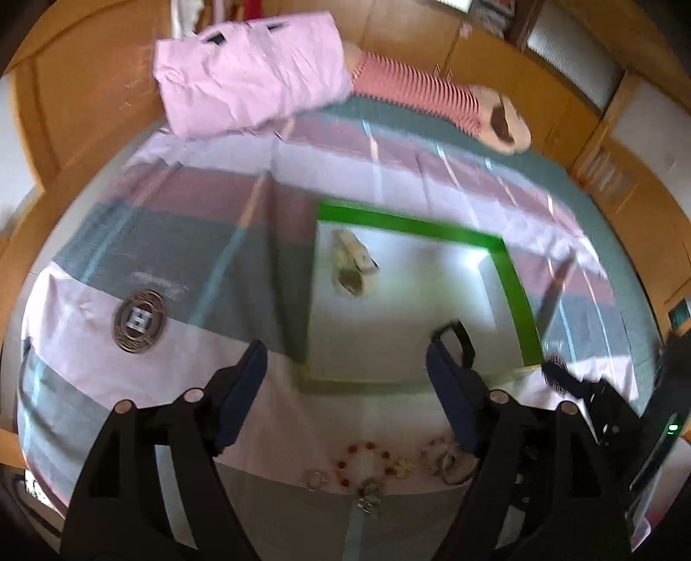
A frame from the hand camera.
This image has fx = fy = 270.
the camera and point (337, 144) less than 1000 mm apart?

Yes.

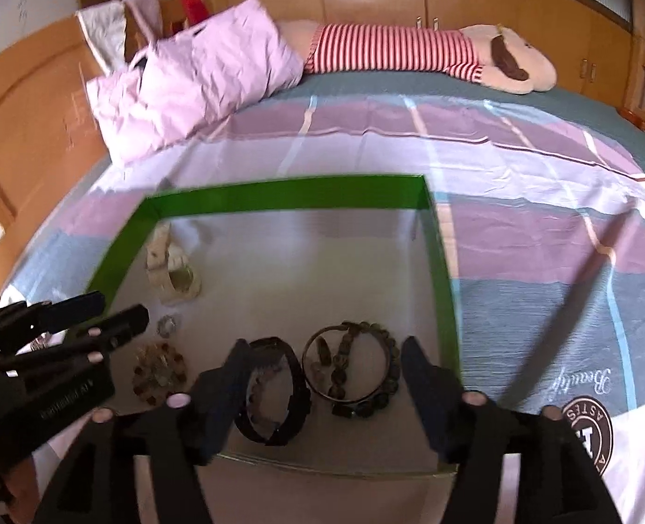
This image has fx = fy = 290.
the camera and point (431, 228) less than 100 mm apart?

No.

